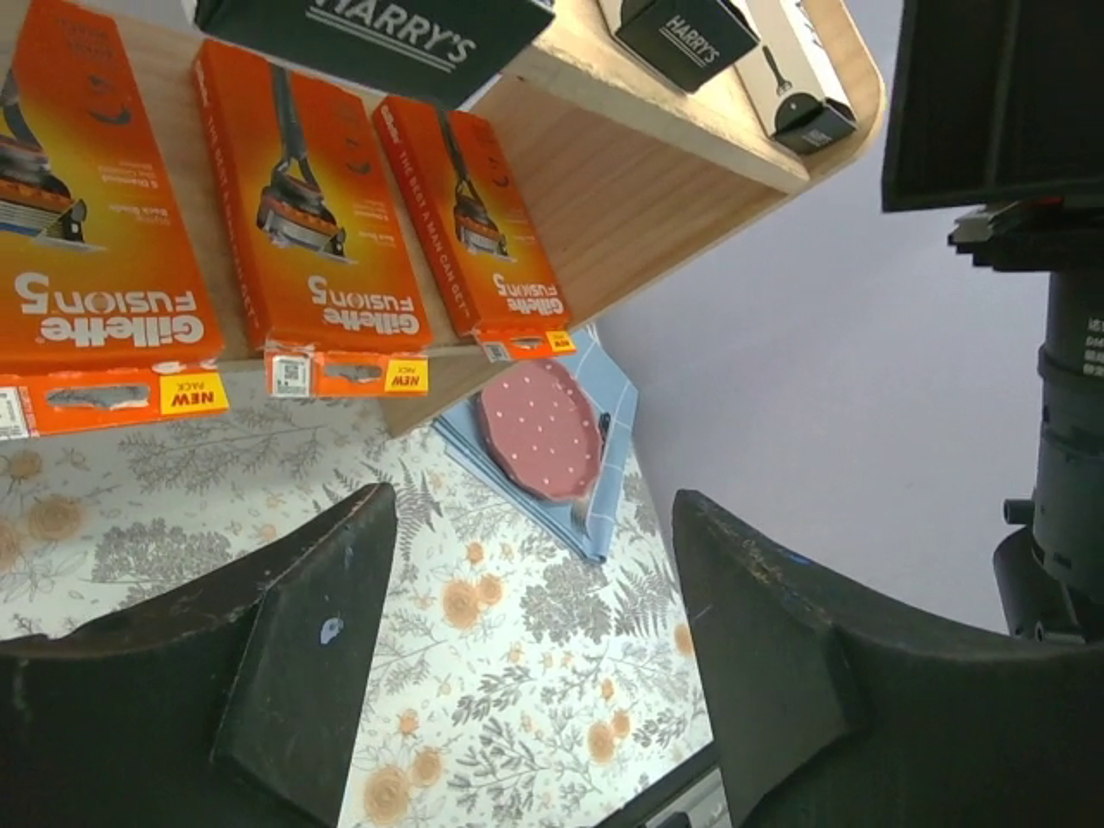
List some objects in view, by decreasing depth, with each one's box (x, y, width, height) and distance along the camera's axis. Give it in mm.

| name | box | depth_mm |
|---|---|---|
| blue cloth napkin | [433, 331, 205, 231] | 948 |
| pink plate | [478, 361, 124, 141] | 799 |
| wooden shelf | [117, 0, 768, 433] | 465 |
| orange razor box | [373, 97, 201, 264] | 460 |
| orange razor box | [193, 40, 240, 357] | 357 |
| orange razor box | [0, 0, 228, 438] | 264 |
| black razor box | [186, 0, 368, 109] | 120 |

